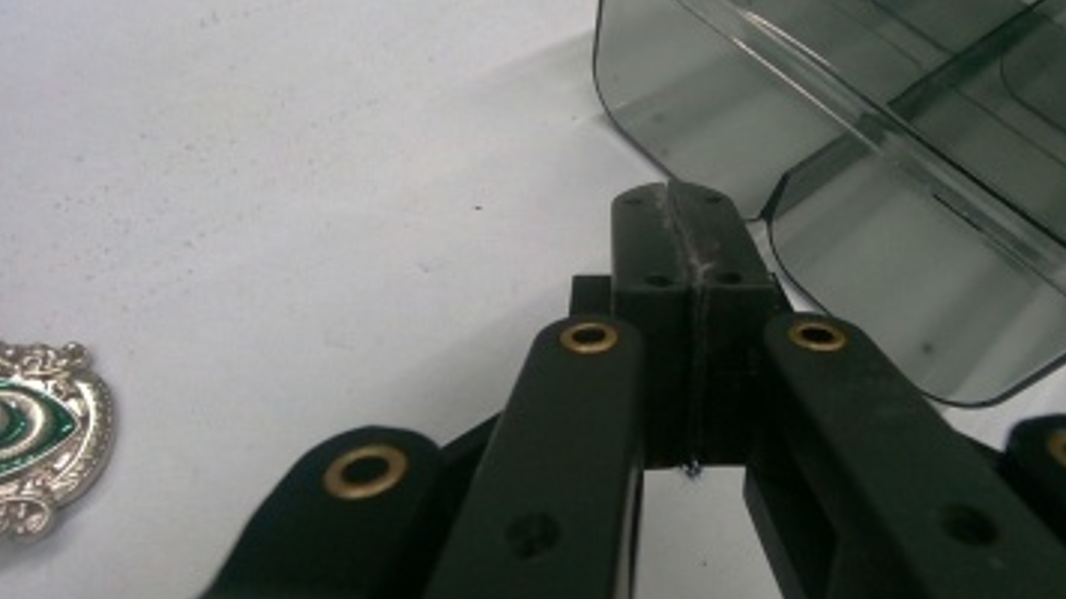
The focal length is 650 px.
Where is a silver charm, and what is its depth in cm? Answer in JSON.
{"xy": [52, 393], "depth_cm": 10.6}
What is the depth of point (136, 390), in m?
0.113
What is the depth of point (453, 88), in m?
0.170
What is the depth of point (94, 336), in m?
0.117
